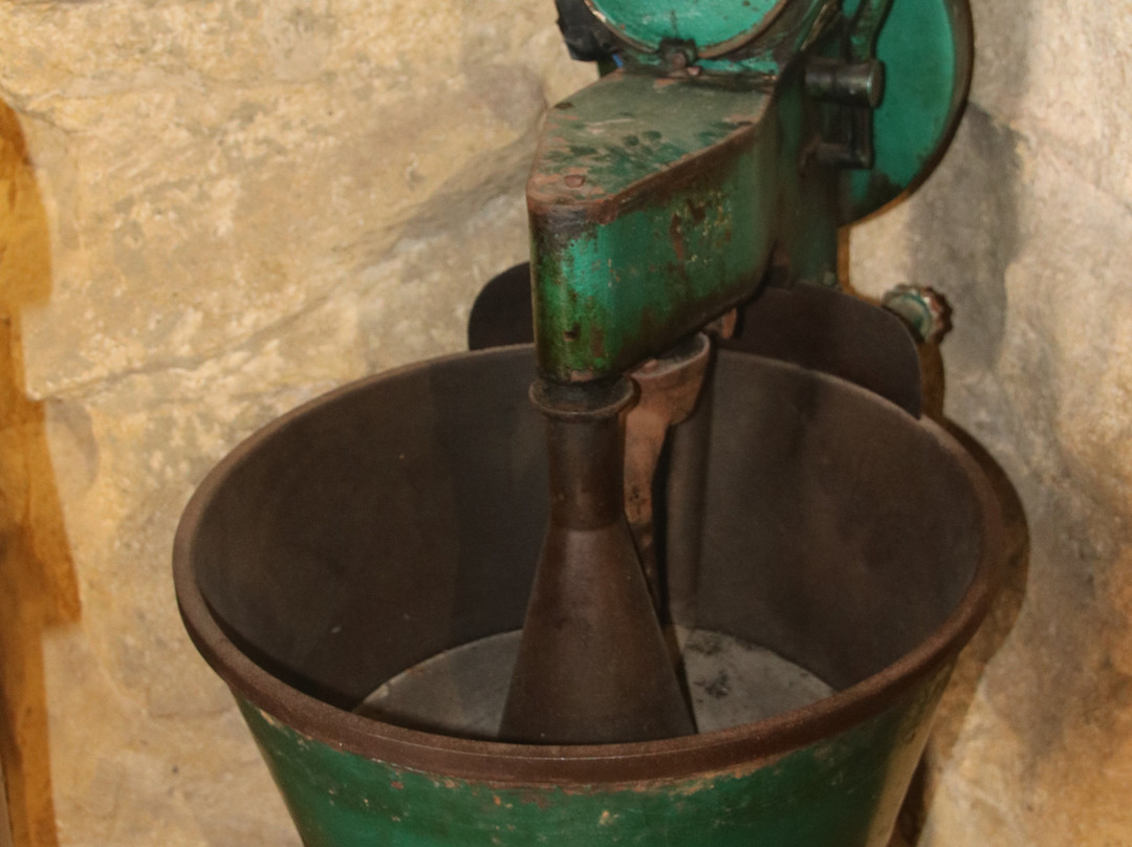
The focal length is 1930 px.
Tell me the distance between the rusted rim at (575,759) and the metal shaft at (591,594). (Unit: m) 0.25 meters
what depth is the metal shaft at
(Unit: m) 1.40 meters
Is the metal bolt at (846,81) nearer to the camera than the rusted rim, or the other way round? the rusted rim
